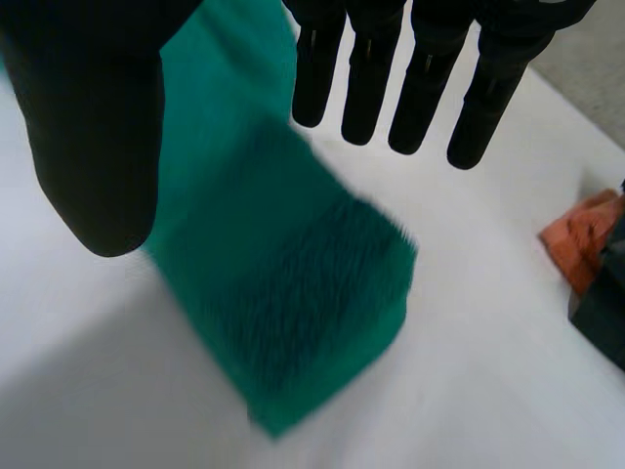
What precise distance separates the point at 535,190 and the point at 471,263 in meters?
0.154

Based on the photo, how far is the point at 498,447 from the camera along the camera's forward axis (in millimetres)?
219

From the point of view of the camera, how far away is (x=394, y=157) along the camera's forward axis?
30.5cm

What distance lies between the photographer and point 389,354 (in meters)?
0.219

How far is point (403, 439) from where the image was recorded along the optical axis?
0.201 m

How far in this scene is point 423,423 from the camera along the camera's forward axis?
20.8cm

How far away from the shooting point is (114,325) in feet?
0.587

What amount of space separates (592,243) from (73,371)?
1.153 feet

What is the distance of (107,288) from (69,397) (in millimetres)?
49

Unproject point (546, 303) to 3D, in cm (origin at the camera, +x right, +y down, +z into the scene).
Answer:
(17.9, 5.4, 28.8)

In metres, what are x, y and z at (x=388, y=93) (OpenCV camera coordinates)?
(0.073, -0.127, 0.352)

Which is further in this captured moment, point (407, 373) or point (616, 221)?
point (616, 221)

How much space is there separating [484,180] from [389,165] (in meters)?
0.107

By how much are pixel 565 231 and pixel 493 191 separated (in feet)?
0.211

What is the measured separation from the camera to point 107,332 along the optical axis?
6.97 inches

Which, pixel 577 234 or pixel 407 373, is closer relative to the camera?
pixel 407 373

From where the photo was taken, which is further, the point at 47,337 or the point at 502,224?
the point at 502,224

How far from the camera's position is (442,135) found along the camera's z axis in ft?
1.156

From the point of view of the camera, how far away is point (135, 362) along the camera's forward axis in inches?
6.92

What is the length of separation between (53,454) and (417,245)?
0.226 m

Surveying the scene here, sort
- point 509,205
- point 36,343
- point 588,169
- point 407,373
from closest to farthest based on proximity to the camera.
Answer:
point 36,343, point 407,373, point 509,205, point 588,169

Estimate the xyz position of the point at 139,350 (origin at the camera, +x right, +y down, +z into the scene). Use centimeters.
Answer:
(-7.9, 5.5, 17.8)

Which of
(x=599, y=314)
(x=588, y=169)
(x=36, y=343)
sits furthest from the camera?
(x=588, y=169)
